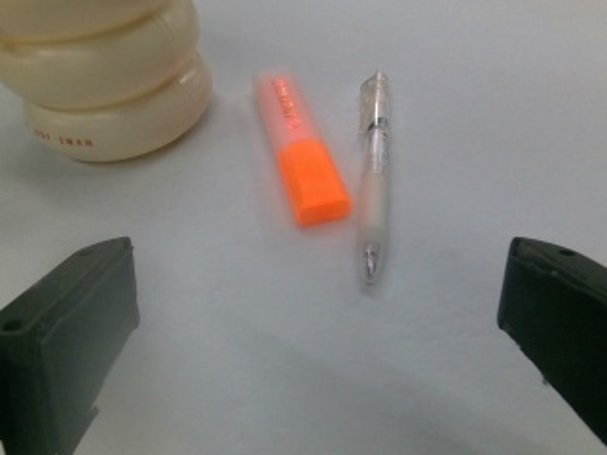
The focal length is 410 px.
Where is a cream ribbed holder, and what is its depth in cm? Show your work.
Pixel: (103, 67)
Edge pixels: (0, 80), (211, 80)
Span in the image = 211 - 0 = 211 px
Physical span ≈ 9.9 cm
Distance = focal length · physical span / span in the image = 410 · 9.9 / 211 = 19.2 cm
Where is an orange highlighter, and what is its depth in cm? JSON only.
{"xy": [312, 181], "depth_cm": 17.5}
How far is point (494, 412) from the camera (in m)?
0.121
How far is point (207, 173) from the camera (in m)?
0.205
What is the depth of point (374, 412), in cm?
12.4
